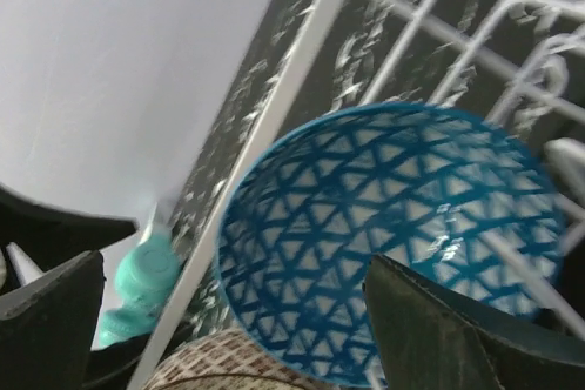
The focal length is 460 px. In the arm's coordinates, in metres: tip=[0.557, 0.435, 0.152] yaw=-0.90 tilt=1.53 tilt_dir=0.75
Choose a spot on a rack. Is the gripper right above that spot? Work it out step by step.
Rack: pixel (578, 162)
Going straight down, the gripper lands at: (490, 326)
Offset right in the picture ≈ 0.062 m
Offset up in the picture ≈ 0.049 m
Picture right, in the arm's axes = (cos(yaw), sin(yaw)) = (cos(-0.90), sin(-0.90)) = (0.622, -0.783)
Picture up, in the arm's axes = (-sin(yaw), cos(yaw)) = (0.783, 0.622)
Move = offset right × picture right + offset up × picture up = 0.062 × (0.622, -0.783) + 0.049 × (0.783, 0.622) = (0.077, -0.018) m
New position = tip + move = (0.557, 0.435) + (0.077, -0.018) = (0.634, 0.417) m
Length of the move = √(0.077² + (-0.018)²) = 0.079 m
Lined up (within 0.02 m)? 0.079 ≥ 0.02, so no
